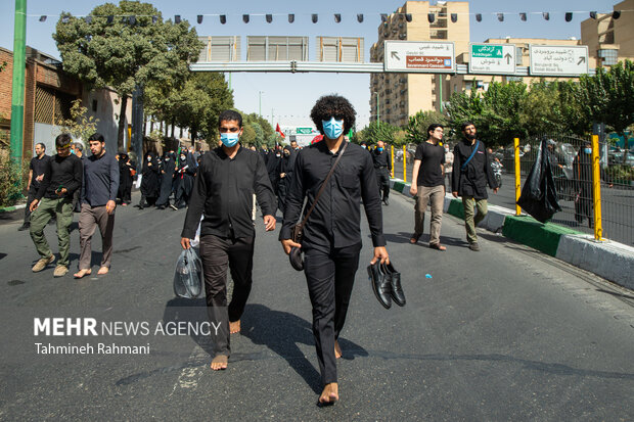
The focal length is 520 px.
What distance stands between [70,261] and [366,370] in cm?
545

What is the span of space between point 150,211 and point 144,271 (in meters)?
8.58

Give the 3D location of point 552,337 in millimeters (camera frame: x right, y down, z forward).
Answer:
(1855, 998, 4059)

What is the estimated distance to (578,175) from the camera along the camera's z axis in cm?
725

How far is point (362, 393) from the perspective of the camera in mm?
3088

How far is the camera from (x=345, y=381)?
328 cm

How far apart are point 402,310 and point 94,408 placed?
2830mm

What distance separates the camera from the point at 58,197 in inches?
253

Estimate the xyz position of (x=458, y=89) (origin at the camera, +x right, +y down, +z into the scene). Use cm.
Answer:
(2127, -1827, 7744)

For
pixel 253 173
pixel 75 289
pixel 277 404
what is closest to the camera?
pixel 277 404

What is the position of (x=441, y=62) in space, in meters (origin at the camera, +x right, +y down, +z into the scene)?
(6.76, -8.07, 28.06)

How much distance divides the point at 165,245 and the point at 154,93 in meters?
22.0

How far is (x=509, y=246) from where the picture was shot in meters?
8.32

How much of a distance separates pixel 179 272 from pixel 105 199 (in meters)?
2.70

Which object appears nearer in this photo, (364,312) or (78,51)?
(364,312)

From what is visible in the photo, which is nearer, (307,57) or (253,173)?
(253,173)

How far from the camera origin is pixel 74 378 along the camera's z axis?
3.34 meters

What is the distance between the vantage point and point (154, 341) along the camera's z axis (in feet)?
13.2

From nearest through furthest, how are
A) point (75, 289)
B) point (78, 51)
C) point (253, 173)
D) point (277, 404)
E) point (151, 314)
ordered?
point (277, 404) → point (253, 173) → point (151, 314) → point (75, 289) → point (78, 51)

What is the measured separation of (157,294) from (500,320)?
3.38 metres

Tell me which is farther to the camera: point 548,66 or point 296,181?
point 548,66

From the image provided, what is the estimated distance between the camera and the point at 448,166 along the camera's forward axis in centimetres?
1753

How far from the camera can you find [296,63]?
1016 inches
